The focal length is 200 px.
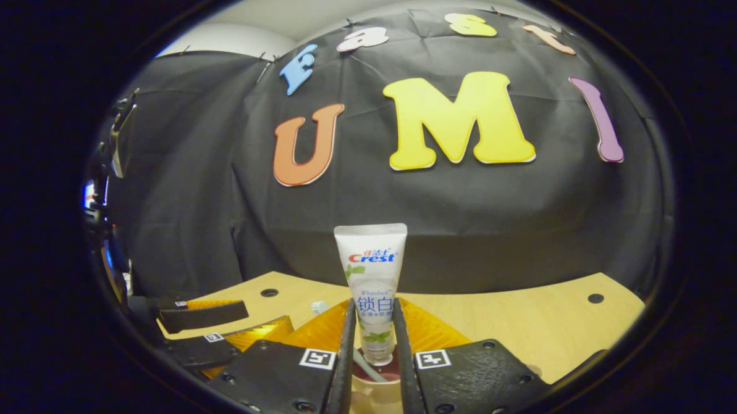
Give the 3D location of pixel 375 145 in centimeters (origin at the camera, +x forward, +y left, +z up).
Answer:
(49.2, -1.6, 18.2)

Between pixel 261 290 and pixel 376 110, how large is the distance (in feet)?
2.177

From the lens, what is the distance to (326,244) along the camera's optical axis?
52.1 centimetres

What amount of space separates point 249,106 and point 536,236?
1.293 metres

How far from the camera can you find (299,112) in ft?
2.120

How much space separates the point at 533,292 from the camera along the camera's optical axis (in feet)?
1.003

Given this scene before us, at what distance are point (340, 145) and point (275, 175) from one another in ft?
0.937

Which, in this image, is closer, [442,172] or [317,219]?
[442,172]

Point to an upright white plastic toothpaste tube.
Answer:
(372, 282)

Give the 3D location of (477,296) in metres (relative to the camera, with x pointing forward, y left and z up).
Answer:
(0.365, -0.250, -0.235)

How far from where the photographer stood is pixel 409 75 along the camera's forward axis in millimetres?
458

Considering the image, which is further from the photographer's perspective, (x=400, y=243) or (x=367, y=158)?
(x=367, y=158)

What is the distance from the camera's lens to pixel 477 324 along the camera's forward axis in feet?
0.868

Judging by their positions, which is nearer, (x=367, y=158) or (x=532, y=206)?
(x=532, y=206)

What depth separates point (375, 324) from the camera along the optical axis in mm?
116

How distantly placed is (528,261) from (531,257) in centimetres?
1.2

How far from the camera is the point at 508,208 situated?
13.36 inches

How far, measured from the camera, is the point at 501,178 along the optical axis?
0.349 meters

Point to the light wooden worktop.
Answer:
(537,324)
